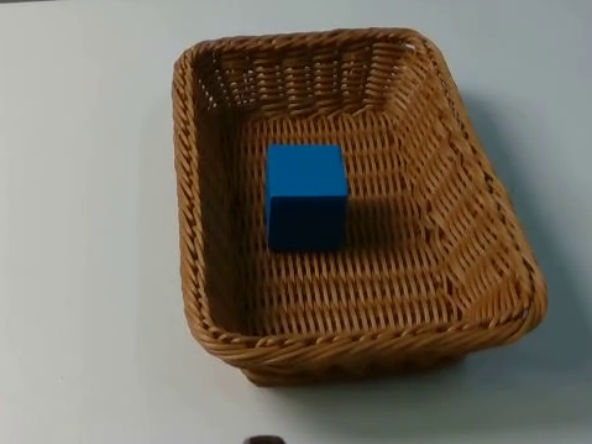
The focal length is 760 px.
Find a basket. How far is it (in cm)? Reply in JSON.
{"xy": [365, 353], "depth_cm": 39.6}
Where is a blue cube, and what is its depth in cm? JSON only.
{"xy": [305, 196], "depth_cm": 47.3}
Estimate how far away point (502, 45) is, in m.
0.683
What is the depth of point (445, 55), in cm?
67.7
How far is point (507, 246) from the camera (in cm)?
43.7
